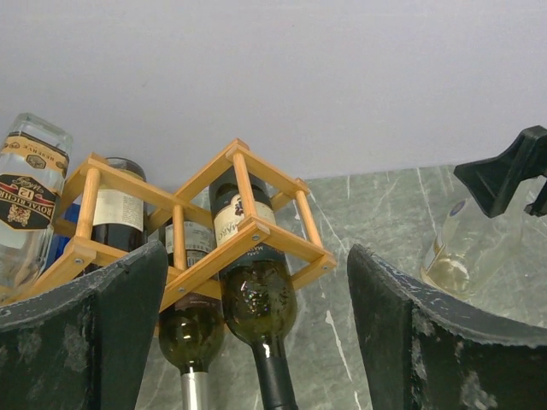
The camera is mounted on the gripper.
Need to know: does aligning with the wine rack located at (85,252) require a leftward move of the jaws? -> yes
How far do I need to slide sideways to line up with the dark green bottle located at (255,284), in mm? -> 10 mm to the left
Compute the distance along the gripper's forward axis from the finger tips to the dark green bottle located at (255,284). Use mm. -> about 88 mm
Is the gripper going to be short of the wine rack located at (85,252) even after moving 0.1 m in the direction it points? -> no
